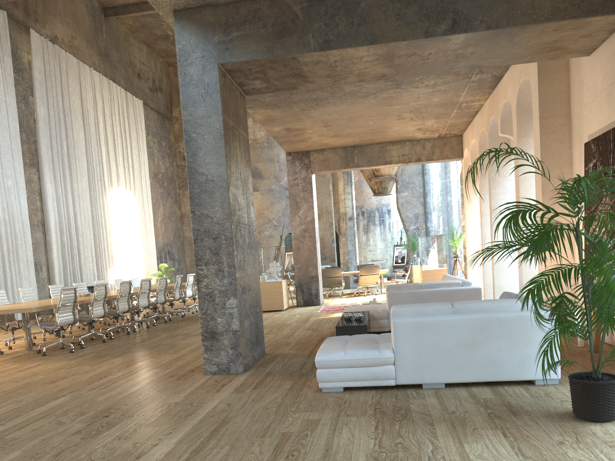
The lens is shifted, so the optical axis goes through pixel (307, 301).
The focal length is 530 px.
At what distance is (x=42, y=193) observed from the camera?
636 inches

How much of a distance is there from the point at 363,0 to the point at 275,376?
12.7 ft

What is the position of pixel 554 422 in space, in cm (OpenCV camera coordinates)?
(162, 79, 347)

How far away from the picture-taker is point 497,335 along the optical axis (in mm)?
4409

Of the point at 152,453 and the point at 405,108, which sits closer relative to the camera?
the point at 152,453

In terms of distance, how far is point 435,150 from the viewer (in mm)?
12621

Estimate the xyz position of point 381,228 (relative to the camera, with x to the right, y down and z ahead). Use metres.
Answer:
(3.69, -3.62, 26.25)

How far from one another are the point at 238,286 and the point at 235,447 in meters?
2.57

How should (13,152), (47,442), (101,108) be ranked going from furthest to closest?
1. (101,108)
2. (13,152)
3. (47,442)

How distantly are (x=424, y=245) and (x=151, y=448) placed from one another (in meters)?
55.6

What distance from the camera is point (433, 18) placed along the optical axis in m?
5.15

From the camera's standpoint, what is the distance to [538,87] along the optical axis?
6.70 m

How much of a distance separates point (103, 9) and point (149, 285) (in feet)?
50.6

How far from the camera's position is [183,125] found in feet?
18.3

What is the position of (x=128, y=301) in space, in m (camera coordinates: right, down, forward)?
(-3.51, 0.00, 10.33)

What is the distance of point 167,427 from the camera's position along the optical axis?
3.95m

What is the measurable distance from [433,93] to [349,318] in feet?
15.4

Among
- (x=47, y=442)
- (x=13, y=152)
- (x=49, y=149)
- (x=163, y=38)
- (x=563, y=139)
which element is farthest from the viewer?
(x=163, y=38)

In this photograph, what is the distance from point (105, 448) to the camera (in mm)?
3588

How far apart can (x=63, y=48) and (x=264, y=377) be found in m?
17.3

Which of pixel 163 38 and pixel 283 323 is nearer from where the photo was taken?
pixel 283 323

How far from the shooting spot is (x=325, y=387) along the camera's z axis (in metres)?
4.66
